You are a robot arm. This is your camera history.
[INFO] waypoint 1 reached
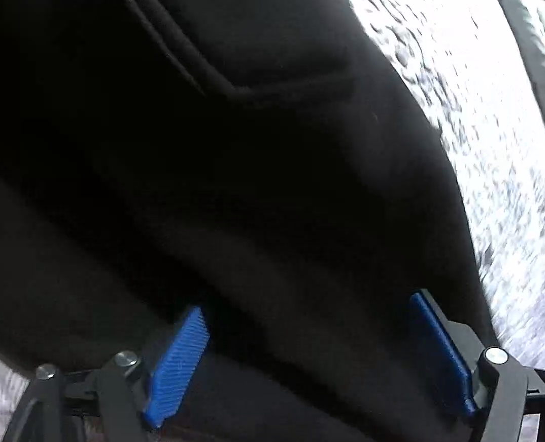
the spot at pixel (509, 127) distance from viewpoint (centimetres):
38.0
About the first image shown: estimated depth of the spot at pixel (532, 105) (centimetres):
58.8
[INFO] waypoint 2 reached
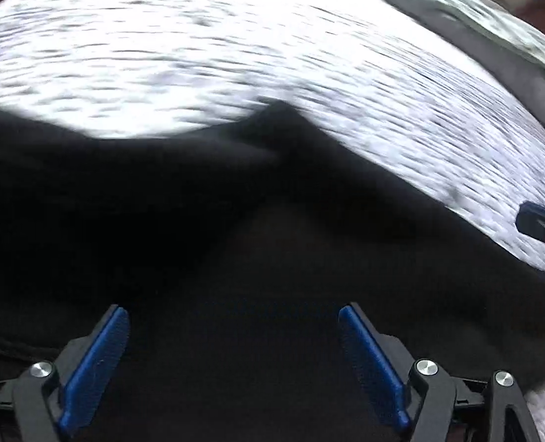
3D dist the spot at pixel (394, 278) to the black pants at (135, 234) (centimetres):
17.0
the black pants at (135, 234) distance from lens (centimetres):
15.1
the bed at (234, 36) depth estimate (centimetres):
29.6
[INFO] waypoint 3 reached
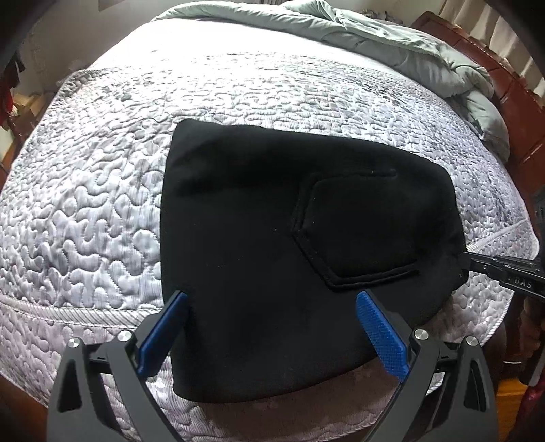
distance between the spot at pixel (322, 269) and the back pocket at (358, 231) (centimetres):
4.1
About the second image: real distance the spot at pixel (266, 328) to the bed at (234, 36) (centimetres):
30.3
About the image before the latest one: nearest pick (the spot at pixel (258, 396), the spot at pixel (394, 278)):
spot at pixel (258, 396)
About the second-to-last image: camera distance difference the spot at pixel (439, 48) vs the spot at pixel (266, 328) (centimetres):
47.6
